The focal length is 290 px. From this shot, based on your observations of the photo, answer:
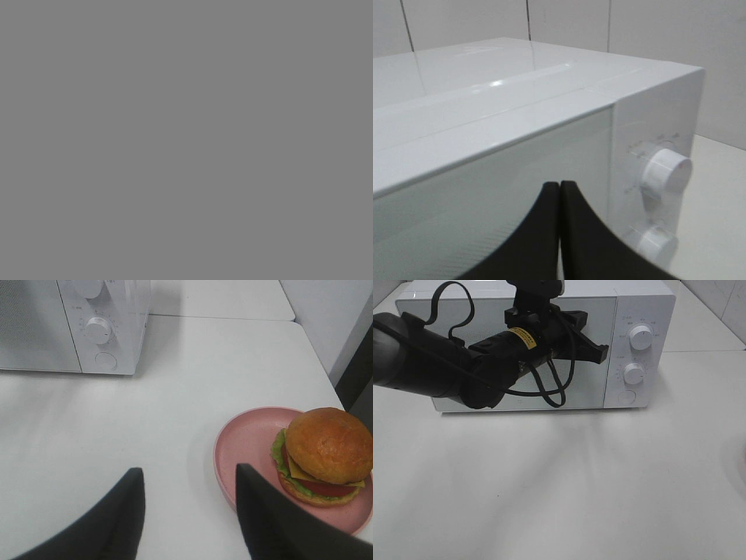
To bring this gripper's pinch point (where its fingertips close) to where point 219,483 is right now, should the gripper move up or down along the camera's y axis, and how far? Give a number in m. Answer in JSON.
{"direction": "down", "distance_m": 0.061}

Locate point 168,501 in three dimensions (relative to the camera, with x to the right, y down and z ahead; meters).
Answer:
(-0.023, 0.117, 0.373)

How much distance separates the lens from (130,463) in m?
0.41

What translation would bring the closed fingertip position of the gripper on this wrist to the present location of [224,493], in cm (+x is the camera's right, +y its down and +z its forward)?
(4.7, 7.2, 24.1)

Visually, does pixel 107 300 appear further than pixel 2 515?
Yes

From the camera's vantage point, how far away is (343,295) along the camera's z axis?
0.52 metres

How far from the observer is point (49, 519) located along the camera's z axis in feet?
1.16

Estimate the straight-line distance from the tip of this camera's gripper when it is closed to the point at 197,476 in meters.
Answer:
0.28

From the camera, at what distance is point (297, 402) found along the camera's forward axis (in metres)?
0.51

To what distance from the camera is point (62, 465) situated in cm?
40.4

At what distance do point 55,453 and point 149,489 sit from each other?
0.15 meters

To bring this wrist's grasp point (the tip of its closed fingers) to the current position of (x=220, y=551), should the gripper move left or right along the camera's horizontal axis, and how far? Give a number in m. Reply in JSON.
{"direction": "right", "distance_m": 0.038}

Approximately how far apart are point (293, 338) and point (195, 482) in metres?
0.42

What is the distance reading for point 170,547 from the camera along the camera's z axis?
1.098 ft

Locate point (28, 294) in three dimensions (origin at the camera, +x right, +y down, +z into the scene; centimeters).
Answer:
(-22.2, -16.1, 41.3)

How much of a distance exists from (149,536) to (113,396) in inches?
9.70

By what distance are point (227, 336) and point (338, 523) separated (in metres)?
0.42

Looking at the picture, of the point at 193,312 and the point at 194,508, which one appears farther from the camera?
the point at 193,312

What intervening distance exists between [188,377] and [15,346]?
0.953 feet

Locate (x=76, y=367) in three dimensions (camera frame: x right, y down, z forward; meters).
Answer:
(-0.190, -0.073, 0.507)

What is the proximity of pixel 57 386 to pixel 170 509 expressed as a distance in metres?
0.30

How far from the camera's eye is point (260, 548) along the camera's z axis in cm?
10.2

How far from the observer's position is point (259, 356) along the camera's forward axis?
59.5 centimetres

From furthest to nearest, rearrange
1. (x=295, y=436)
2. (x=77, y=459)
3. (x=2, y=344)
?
(x=2, y=344), (x=77, y=459), (x=295, y=436)

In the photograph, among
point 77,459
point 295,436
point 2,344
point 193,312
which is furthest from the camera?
point 193,312

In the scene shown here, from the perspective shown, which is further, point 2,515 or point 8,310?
point 8,310

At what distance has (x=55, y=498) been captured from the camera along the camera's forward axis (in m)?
0.37
